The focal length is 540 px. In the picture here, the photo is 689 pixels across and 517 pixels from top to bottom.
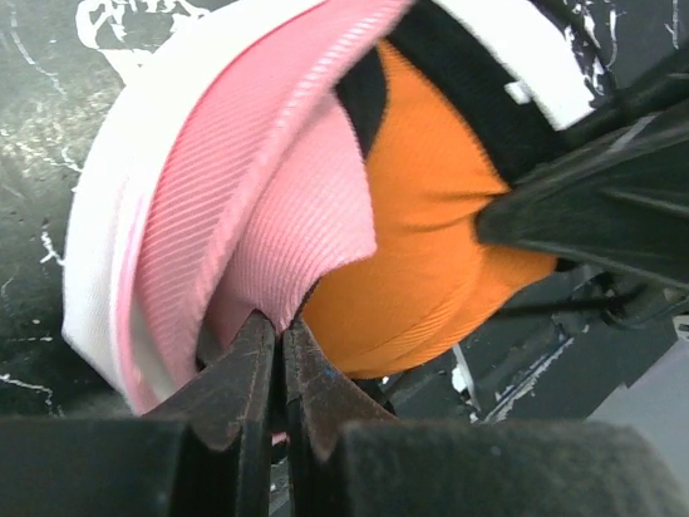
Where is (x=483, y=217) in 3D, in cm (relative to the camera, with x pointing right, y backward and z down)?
(4.1, -16.9, -1.2)

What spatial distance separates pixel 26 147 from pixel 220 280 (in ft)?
0.43

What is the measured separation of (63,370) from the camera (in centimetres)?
21.4

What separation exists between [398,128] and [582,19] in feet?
0.88

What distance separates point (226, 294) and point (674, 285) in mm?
127

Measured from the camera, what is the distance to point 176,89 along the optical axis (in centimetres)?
13.4

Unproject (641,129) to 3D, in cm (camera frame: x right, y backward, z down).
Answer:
(7.8, -15.2, -3.4)

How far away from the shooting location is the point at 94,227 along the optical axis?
0.13 m

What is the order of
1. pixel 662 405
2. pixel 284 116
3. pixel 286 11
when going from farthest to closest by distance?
pixel 662 405
pixel 286 11
pixel 284 116

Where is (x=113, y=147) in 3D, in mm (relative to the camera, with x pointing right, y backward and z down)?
(-61, -138, -29)

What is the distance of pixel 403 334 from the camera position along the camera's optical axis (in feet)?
0.58

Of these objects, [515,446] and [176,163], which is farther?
[176,163]

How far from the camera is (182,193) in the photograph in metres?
0.12

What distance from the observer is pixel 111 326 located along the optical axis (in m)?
0.12

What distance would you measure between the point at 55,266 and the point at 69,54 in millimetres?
88

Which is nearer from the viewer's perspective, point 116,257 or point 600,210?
point 116,257

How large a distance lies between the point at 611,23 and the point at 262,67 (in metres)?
0.34

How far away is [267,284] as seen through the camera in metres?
0.12

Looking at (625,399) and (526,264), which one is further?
(625,399)

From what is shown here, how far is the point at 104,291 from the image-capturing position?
0.13 m

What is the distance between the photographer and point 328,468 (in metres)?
0.04

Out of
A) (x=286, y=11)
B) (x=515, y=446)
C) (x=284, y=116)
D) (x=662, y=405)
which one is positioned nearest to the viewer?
(x=515, y=446)

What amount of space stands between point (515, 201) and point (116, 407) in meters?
0.18
